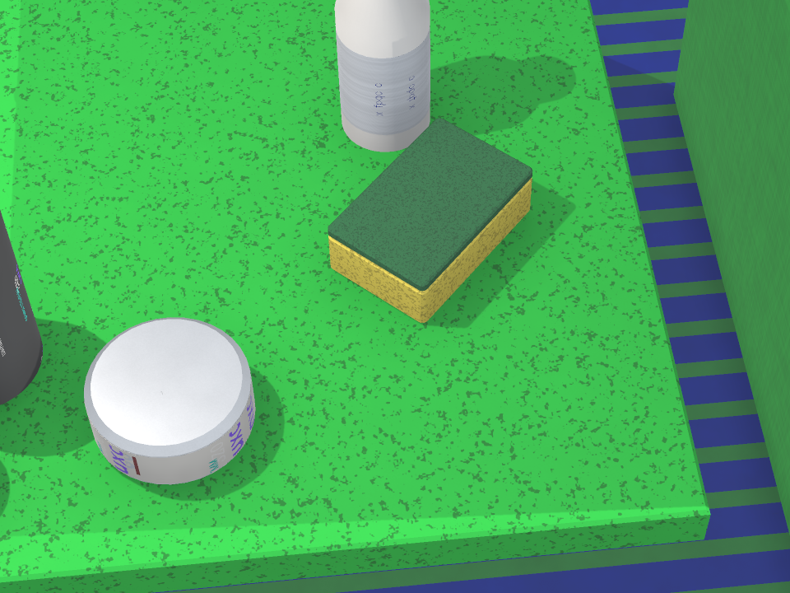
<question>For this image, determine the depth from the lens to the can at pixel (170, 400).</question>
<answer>Approx. 86.4 cm.</answer>
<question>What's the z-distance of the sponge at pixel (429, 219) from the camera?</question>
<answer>Approx. 92.9 cm.</answer>
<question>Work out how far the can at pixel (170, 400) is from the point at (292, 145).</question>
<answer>Approx. 21.0 cm.</answer>
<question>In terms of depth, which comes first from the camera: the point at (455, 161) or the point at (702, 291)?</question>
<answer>The point at (455, 161).</answer>
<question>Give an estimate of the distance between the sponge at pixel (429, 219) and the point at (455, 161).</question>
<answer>Approx. 4.4 cm.</answer>
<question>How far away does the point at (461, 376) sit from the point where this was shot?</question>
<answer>Approx. 91.2 cm.</answer>
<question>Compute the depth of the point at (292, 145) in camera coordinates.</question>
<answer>Approx. 101.1 cm.</answer>
